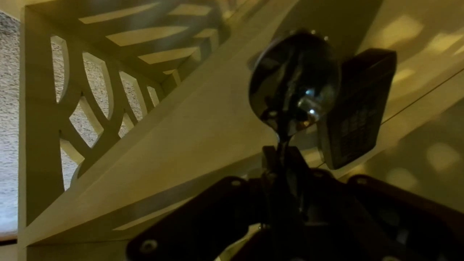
Prompt: From this photo, how wide is the shiny metal spoon (centimeters)?
Response: approx. 4.8 cm

